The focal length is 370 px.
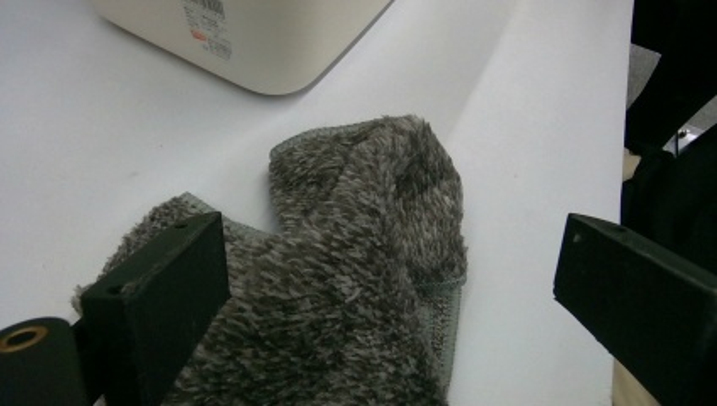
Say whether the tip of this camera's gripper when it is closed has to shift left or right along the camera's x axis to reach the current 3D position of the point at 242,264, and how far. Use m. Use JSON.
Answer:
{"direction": "left", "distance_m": 0.048}

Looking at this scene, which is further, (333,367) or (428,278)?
(428,278)

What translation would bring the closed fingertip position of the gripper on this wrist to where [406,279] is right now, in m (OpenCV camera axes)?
(0.007, 0.018, 0.011)

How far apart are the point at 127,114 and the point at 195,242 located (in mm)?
179

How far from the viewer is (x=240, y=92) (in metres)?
0.231

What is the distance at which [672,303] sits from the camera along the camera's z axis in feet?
0.213

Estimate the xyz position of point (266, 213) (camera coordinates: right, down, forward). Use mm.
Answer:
(-48, 5, 190)

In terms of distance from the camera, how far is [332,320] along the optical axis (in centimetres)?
10.4

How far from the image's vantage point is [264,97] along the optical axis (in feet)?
0.759

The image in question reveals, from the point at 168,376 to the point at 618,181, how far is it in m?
0.266

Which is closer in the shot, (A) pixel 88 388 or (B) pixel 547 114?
(A) pixel 88 388

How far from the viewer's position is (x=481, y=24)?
30.6cm

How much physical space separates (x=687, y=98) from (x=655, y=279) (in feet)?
1.729

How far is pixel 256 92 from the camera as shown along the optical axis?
0.232 m

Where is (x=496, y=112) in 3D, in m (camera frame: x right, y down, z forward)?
(0.095, -0.063, 0.253)

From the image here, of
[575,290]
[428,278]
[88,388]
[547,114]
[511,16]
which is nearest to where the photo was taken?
[88,388]

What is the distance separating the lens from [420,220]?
0.542 feet

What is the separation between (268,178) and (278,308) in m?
0.112

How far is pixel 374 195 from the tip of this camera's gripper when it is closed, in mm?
13

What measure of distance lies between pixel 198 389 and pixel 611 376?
0.587 ft

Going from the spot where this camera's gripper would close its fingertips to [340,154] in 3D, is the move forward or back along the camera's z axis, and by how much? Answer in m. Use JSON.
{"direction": "forward", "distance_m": 0.057}

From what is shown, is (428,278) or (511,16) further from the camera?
(511,16)

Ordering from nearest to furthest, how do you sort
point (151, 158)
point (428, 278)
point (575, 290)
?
point (575, 290) < point (428, 278) < point (151, 158)

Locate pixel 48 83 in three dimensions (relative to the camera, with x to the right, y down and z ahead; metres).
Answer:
(-0.183, -0.071, 0.215)

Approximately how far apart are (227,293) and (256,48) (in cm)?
13.7

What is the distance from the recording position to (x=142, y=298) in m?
0.059

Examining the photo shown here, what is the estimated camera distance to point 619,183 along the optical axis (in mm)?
234
